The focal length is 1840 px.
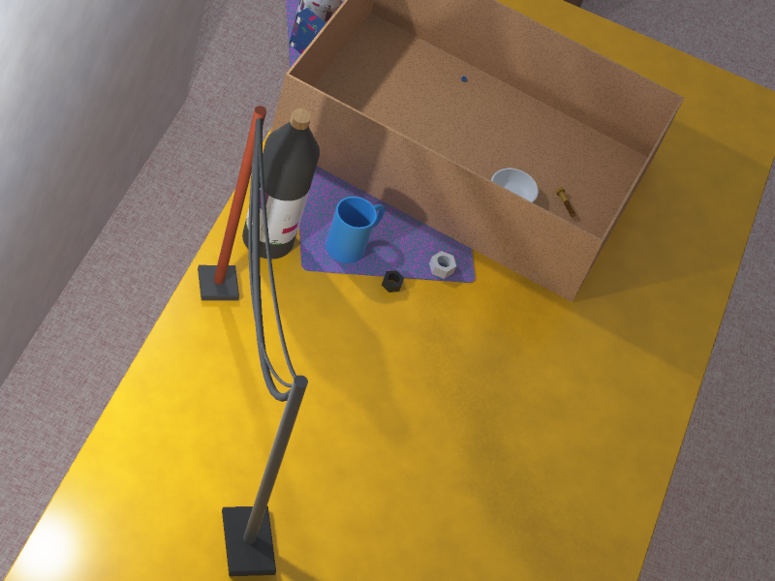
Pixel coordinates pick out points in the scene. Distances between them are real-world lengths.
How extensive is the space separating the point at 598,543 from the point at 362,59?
1.035 meters

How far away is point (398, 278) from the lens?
3.076 meters

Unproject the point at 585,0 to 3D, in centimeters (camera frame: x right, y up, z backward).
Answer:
(50.8, 74.5, -471.1)

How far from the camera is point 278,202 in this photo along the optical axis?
115.88 inches

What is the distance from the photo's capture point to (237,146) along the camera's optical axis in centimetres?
416.1

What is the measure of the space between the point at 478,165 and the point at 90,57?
713 millimetres

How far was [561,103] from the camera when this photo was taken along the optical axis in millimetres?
3393

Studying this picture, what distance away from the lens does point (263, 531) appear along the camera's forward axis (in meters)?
2.734

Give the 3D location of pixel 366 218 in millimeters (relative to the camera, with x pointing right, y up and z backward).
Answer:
(-35, 121, -3076)

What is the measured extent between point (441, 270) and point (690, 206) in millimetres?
534

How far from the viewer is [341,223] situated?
118.83 inches

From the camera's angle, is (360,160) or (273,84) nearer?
(360,160)

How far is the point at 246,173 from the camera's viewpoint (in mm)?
2767

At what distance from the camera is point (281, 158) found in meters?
2.873

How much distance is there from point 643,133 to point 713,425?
0.892 metres

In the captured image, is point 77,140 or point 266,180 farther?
point 77,140

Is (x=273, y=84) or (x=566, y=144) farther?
(x=273, y=84)
